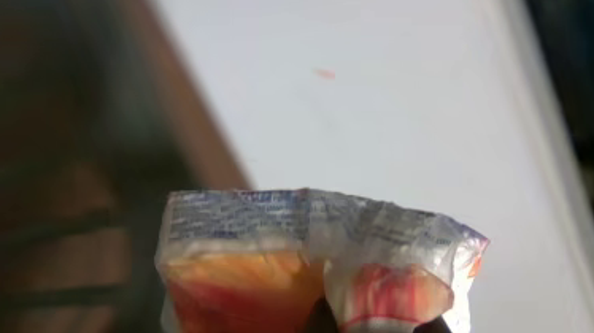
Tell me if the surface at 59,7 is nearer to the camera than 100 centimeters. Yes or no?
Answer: yes
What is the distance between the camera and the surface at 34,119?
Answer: That's 49.0 centimeters.
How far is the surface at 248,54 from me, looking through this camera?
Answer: The surface at 248,54 sits about 58.9 centimeters away.
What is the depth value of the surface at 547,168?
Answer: Its depth is about 49.6 centimeters.
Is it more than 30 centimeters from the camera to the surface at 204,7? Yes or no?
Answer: yes
